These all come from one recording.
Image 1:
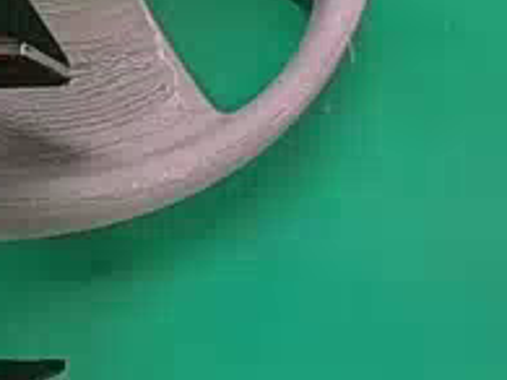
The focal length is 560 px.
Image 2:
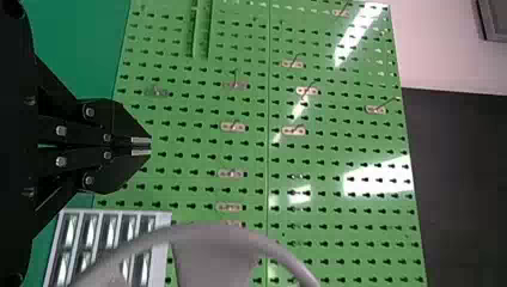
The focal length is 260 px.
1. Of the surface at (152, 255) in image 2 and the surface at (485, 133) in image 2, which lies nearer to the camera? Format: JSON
{"value": "surface at (152, 255) in image 2"}
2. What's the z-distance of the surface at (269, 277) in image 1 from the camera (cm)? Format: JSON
{"value_cm": 27.0}
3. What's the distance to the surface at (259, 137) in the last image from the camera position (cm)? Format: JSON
{"value_cm": 83.1}
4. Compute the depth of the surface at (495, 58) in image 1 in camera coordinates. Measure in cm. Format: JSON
{"value_cm": 35.0}
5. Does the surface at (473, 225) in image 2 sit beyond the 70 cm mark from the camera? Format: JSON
{"value": true}
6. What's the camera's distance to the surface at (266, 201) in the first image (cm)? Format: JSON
{"value_cm": 27.5}
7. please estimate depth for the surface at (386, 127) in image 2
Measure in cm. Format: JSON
{"value_cm": 89.5}
